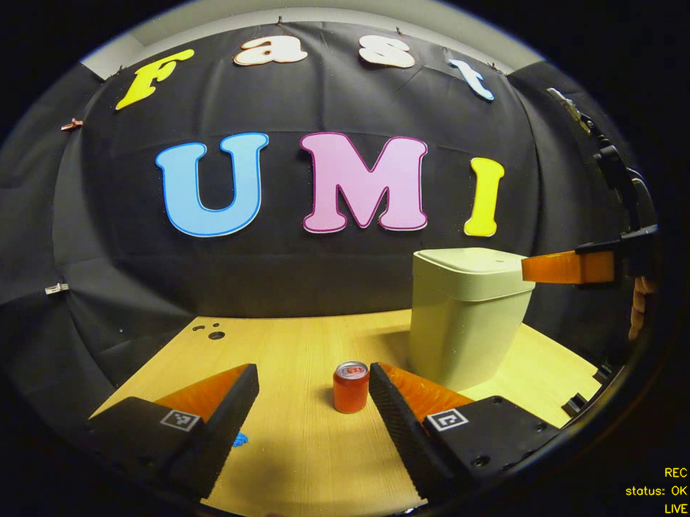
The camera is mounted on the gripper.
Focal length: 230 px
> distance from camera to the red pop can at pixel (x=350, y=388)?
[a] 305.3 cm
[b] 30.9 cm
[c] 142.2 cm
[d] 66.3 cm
[b]
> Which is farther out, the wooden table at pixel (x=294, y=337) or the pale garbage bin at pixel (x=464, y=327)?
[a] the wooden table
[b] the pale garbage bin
[a]
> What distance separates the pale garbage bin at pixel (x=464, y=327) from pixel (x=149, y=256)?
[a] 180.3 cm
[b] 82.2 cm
[b]
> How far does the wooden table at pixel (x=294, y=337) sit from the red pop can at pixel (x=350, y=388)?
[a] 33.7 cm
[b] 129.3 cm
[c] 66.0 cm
[a]
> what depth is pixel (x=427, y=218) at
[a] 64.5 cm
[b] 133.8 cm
[a]
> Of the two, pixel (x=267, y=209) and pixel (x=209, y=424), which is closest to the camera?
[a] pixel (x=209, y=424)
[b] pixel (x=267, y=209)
[a]
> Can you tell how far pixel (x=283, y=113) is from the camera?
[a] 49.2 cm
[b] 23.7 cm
[a]
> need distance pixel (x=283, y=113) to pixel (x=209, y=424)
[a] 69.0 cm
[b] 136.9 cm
[a]
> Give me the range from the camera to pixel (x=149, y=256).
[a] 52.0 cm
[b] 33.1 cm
[a]
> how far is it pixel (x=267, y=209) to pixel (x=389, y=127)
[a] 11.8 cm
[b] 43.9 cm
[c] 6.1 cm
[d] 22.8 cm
[b]
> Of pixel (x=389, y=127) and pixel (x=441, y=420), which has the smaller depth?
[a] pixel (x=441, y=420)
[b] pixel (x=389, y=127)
[a]
